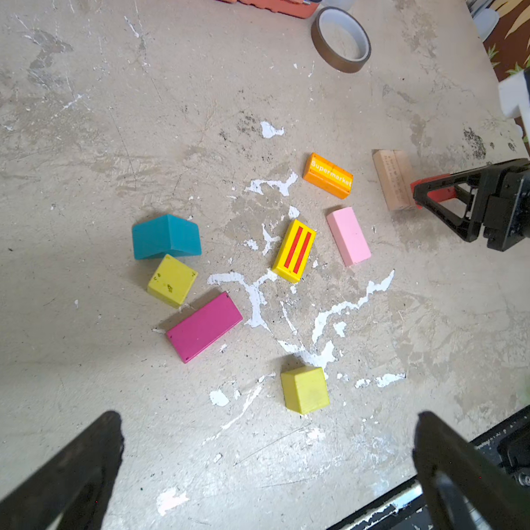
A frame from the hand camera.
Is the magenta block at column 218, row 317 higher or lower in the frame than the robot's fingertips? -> higher
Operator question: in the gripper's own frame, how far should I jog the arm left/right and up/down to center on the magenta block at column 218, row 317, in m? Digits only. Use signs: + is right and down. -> (-0.04, 0.07)
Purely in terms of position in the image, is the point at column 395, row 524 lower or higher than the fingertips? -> lower
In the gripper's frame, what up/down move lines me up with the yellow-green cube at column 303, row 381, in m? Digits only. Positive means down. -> 0.12
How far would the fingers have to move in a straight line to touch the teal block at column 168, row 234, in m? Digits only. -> 0.19
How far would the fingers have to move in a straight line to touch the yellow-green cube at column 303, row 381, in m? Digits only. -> 0.17
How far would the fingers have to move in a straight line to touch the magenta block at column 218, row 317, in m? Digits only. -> 0.17
